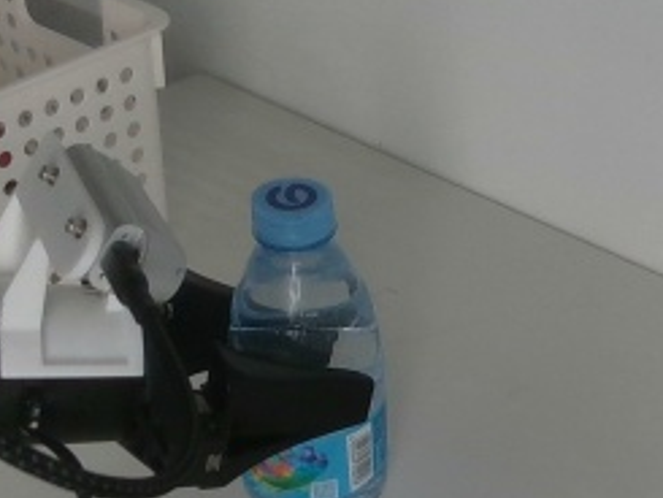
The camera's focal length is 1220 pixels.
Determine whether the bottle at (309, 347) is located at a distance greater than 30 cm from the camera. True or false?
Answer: true
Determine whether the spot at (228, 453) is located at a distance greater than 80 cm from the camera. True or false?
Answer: false
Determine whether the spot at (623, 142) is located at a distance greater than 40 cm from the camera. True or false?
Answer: true
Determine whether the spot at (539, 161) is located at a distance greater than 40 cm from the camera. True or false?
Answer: true
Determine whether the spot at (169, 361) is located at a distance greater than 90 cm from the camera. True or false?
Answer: false
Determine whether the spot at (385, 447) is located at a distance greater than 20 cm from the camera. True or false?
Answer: true
